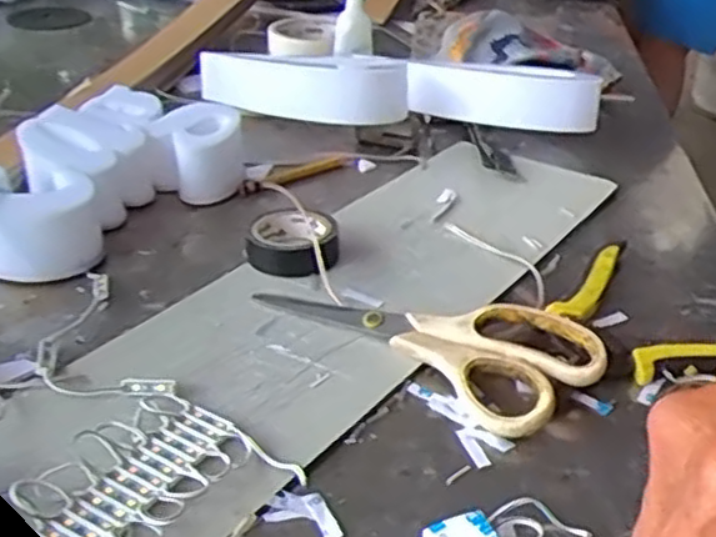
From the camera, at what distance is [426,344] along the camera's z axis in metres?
0.42

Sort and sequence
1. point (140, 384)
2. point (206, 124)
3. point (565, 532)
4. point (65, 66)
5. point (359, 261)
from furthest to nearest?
1. point (65, 66)
2. point (206, 124)
3. point (359, 261)
4. point (140, 384)
5. point (565, 532)

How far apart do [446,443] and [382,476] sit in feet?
0.12

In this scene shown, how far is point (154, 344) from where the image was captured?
1.421 feet

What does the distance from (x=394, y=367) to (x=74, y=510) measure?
0.540 ft

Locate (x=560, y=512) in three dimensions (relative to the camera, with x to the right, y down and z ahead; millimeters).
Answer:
(85, 103, 348)

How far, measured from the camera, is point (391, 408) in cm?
40.0

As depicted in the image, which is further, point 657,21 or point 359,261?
point 657,21

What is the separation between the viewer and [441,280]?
1.646 feet

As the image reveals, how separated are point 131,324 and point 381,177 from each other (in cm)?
24.5

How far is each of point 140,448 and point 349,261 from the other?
0.629ft

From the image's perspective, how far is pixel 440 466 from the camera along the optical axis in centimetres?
36.9

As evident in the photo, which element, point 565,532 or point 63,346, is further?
point 63,346

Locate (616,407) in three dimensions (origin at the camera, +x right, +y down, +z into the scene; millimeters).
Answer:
(127, 69, 406)

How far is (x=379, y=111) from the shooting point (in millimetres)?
842

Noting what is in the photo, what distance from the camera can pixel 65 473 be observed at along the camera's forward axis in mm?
344

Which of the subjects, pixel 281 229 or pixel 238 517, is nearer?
pixel 238 517

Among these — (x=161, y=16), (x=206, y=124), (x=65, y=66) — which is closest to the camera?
(x=206, y=124)

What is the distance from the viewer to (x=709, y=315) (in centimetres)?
48.0

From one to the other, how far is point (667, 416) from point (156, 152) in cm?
41.4

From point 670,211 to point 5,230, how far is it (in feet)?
6.49

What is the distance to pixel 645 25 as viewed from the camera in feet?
5.63

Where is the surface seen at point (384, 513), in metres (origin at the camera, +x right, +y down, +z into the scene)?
(0.011, 0.101, 0.345)
